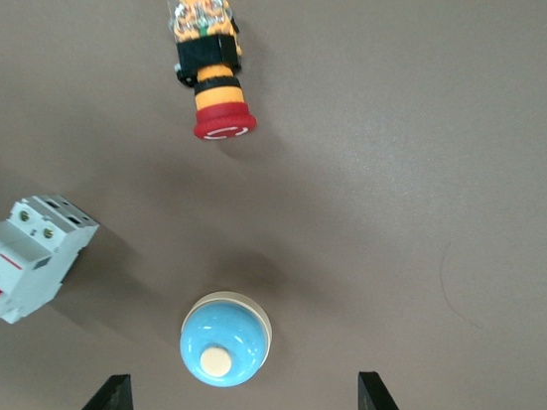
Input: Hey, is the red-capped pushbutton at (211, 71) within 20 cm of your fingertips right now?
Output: yes
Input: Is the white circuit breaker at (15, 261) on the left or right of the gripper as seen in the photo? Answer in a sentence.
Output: The side of the gripper that the white circuit breaker at (15, 261) is on is the left.
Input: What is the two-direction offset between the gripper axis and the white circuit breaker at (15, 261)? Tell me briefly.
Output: Shift 5.2 in left and 1.6 in up.
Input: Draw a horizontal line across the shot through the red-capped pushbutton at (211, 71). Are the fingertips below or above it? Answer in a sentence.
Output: The fingertips appear below the red-capped pushbutton at (211, 71) in the shot.
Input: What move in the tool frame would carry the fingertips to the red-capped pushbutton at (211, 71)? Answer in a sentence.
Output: The gripper should go 0.9 in left, 5.8 in up and 2.8 in forward.
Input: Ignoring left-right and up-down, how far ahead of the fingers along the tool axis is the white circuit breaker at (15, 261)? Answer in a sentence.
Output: Counting only the direction the gripper points, the white circuit breaker at (15, 261) is ahead of the jaw tips by 2.2 in.
